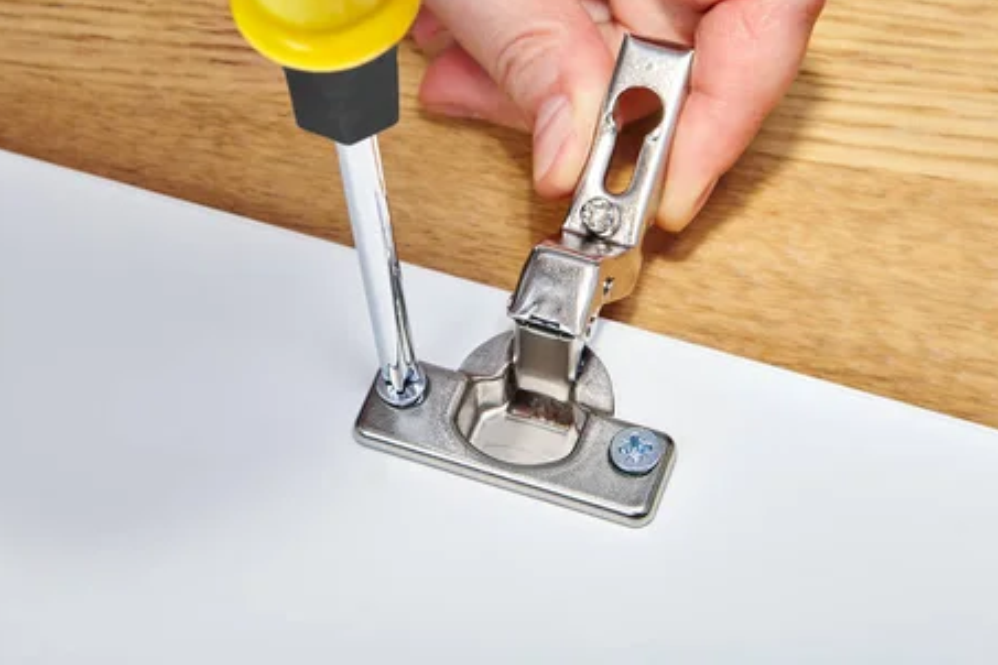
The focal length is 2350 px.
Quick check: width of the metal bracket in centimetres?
To grasp the metal bracket, the gripper must open about 6.4 cm.
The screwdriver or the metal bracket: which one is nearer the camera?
In this photo, of the screwdriver and the metal bracket, the one closer to the camera is the screwdriver.
